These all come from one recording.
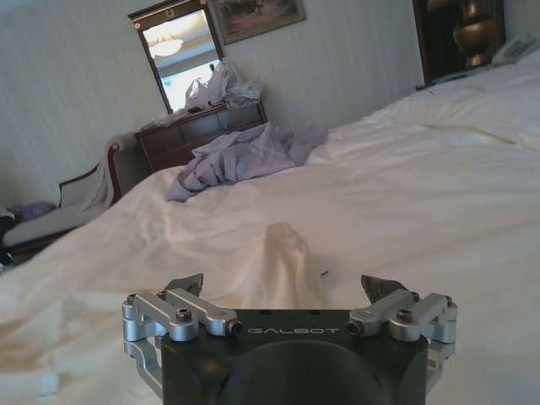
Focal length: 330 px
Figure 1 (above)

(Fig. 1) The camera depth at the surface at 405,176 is 533 mm.
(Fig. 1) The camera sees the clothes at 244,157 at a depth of 934 mm.
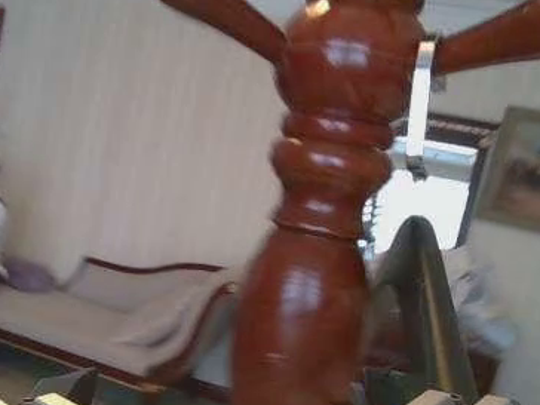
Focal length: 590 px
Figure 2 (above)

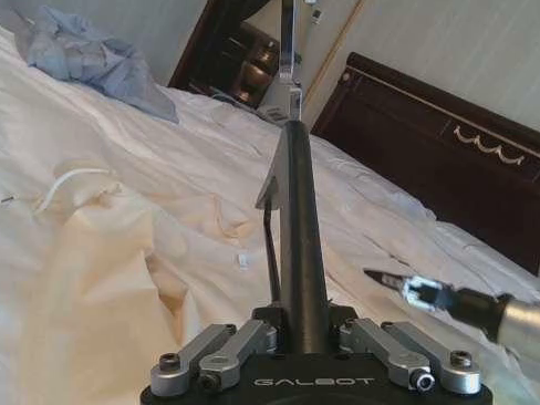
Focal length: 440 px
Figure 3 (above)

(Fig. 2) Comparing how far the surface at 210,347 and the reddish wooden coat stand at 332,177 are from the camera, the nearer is the reddish wooden coat stand at 332,177.
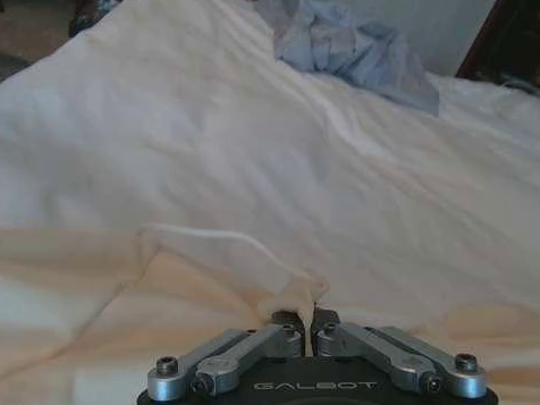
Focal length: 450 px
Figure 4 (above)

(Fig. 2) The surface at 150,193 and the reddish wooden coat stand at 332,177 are 3309 mm apart.
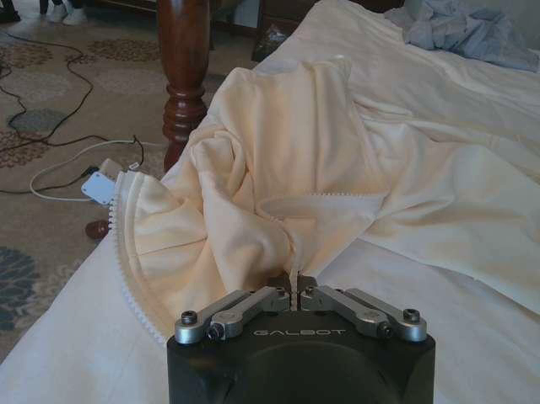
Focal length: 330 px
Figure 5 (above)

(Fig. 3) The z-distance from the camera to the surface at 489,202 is 1927 mm.
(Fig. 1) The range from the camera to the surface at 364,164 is 680 mm.
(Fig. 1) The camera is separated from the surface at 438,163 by 537 mm.
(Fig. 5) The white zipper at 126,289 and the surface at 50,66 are 2420 mm apart.
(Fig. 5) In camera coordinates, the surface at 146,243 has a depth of 238 mm.
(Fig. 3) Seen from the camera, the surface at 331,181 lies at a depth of 1302 mm.
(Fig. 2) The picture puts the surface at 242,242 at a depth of 3455 mm.
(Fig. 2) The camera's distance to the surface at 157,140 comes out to 3563 mm.
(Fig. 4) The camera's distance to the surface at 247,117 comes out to 551 mm.
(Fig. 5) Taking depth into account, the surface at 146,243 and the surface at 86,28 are 3305 mm apart.
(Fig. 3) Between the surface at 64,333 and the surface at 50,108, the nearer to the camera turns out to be the surface at 64,333.
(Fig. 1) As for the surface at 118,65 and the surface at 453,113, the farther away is the surface at 118,65.
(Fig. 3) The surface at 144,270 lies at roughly 342 mm from the camera.
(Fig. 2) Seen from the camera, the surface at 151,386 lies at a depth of 2721 mm.
